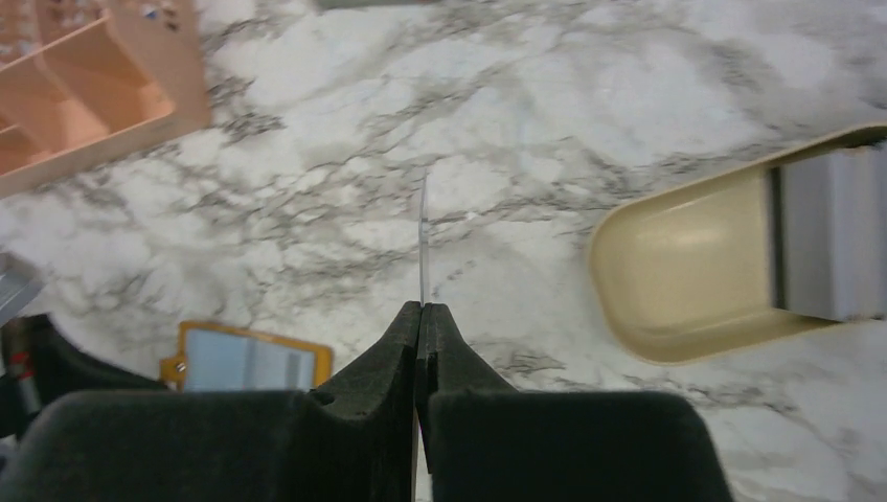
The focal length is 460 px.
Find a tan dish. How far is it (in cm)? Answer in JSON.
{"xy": [679, 246], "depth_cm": 30.1}
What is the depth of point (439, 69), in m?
0.353
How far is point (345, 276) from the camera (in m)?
0.381
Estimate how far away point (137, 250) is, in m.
0.456
